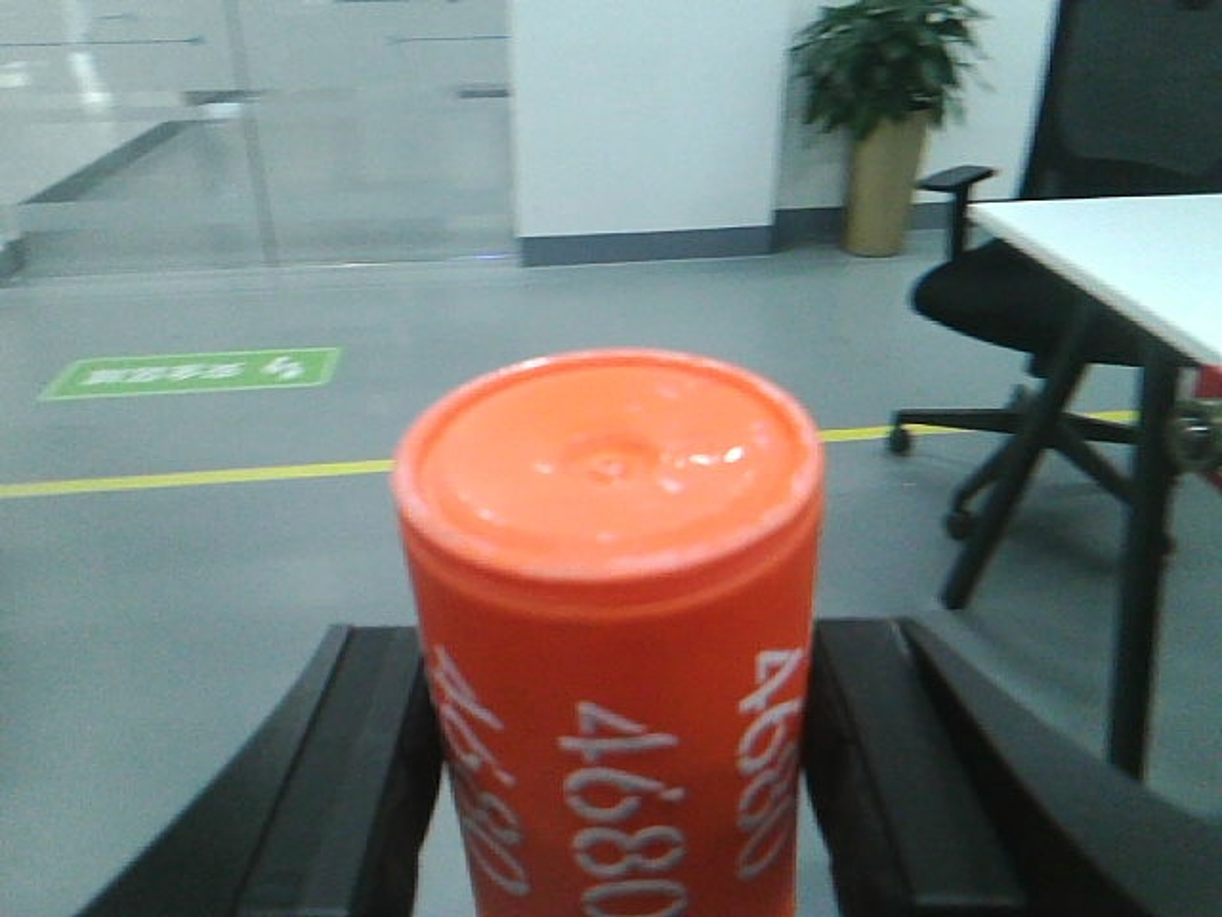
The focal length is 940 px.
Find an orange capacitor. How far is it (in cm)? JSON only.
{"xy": [606, 554], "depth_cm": 7.9}
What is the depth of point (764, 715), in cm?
8.8
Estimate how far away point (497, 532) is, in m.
0.082
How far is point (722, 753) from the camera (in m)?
0.087
